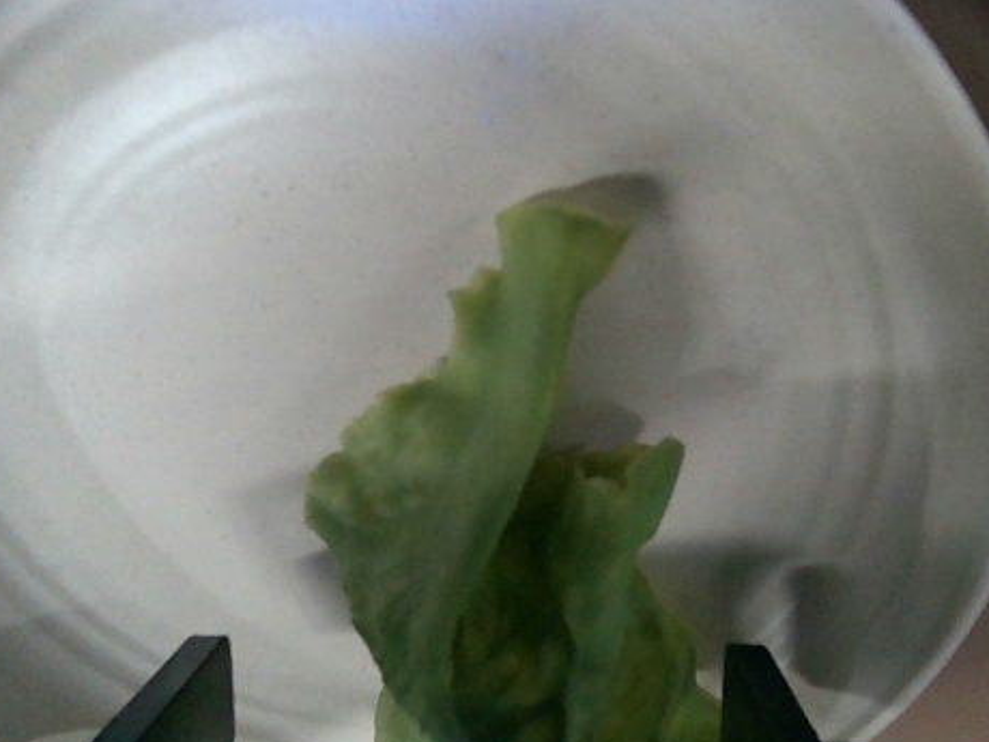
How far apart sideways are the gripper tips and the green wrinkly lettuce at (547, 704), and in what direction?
Taken left-right from the claw, the green wrinkly lettuce at (547, 704) is located 1.3 centimetres to the right.

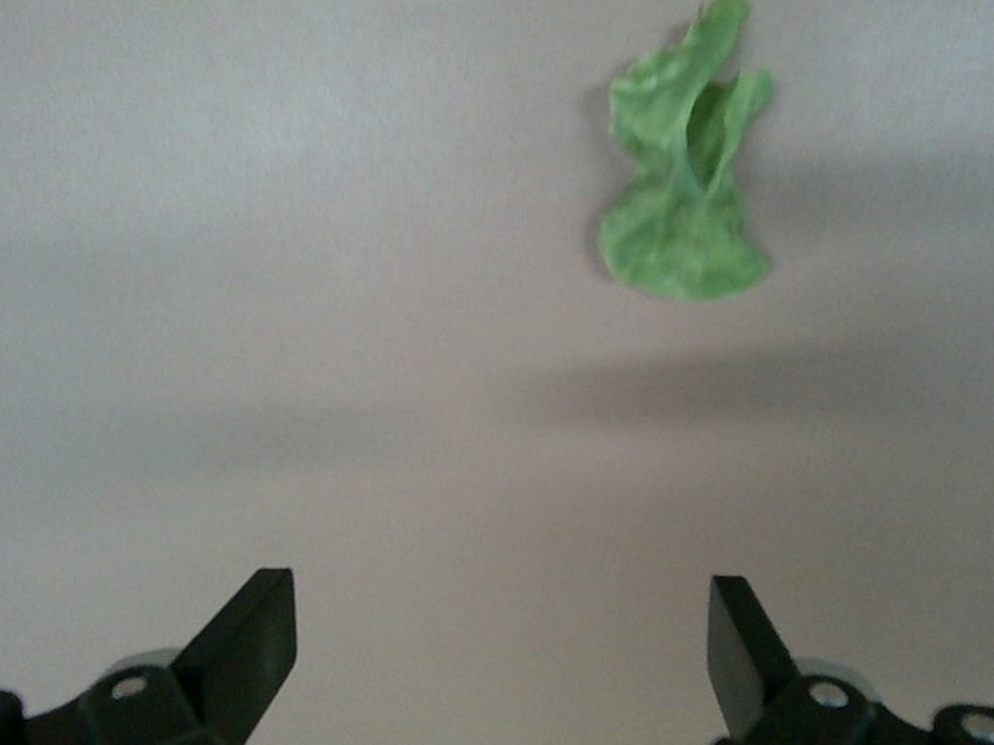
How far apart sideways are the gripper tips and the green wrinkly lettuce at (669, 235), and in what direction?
Taken left-right from the claw, the green wrinkly lettuce at (669, 235) is located 6.3 centimetres to the right.

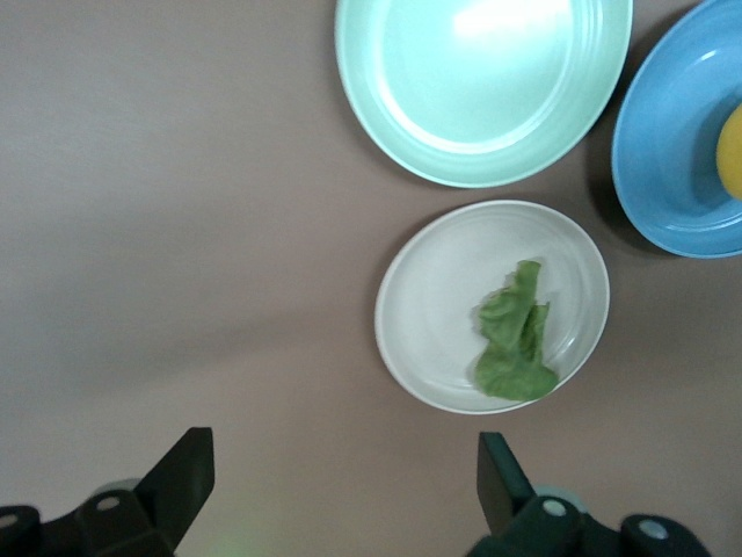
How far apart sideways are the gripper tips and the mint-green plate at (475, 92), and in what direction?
Taken left-right from the claw, the mint-green plate at (475, 92) is located 8.4 centimetres to the right.

